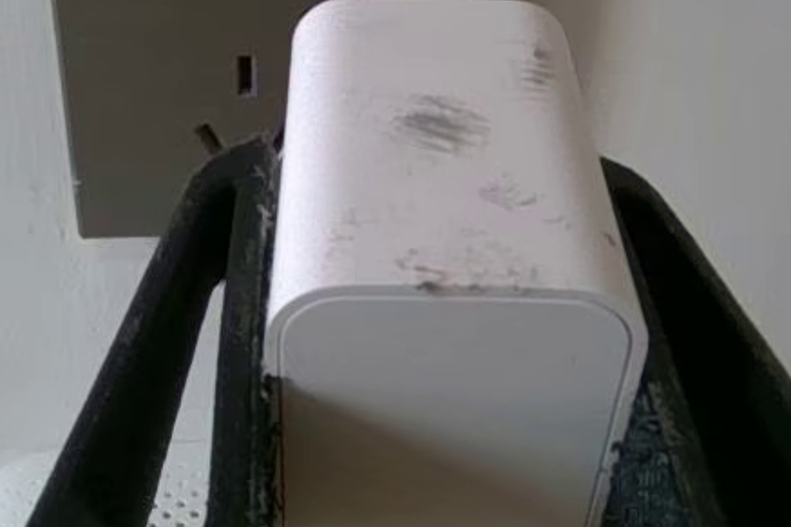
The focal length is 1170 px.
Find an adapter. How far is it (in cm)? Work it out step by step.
Pixel: (446, 326)
Edges: (265, 352), (647, 352)
Size in the image = 647 - 265 = 382 px
True size ≈ 3.0 cm
Depth = focal length × true size / size in the image = 1170 × 3.0 / 382 = 9.2 cm
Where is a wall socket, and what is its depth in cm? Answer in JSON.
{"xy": [172, 0], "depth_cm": 21.1}
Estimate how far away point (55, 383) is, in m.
0.267
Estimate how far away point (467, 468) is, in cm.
10.0
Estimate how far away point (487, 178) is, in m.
0.100
